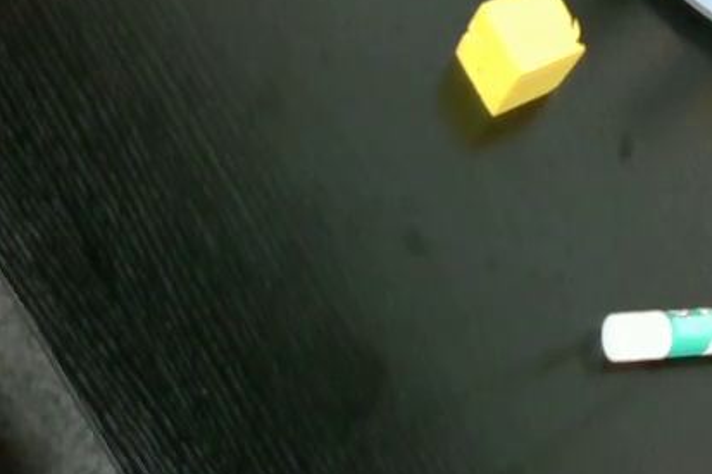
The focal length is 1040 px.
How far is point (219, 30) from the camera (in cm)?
43.3
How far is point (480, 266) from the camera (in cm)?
43.8
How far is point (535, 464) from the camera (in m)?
0.423
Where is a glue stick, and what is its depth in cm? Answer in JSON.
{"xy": [678, 333], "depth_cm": 44.4}
